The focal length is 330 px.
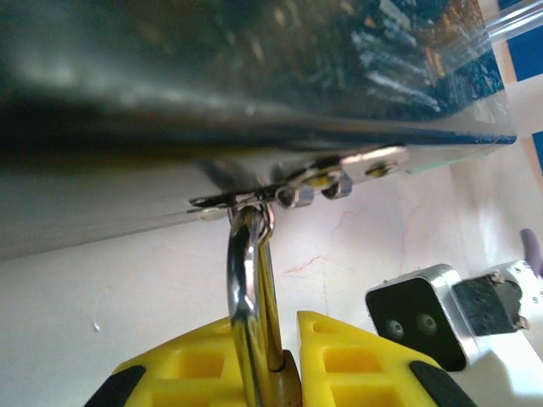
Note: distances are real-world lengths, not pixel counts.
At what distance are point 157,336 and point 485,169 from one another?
2.256 feet

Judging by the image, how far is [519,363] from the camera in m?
0.134

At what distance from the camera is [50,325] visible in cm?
9.1

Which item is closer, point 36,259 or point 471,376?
point 36,259

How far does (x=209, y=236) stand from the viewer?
14.1cm

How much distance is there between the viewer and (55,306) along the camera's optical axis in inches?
3.67

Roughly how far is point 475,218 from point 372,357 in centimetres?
65.8

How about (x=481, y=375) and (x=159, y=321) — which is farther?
(x=481, y=375)

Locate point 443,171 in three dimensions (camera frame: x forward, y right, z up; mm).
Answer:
(544, 281, 51)

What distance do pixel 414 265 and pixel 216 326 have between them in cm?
30.3

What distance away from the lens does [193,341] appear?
73mm

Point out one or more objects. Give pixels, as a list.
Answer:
- hasp (339, 174)

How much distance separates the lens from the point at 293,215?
0.631 ft

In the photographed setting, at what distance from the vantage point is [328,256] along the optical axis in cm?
21.1

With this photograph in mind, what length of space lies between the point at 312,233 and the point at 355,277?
0.184 feet

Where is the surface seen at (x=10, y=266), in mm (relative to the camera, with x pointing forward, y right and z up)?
(87, -69, -17)

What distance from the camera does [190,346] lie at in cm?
7.1

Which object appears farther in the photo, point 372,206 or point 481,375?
point 372,206
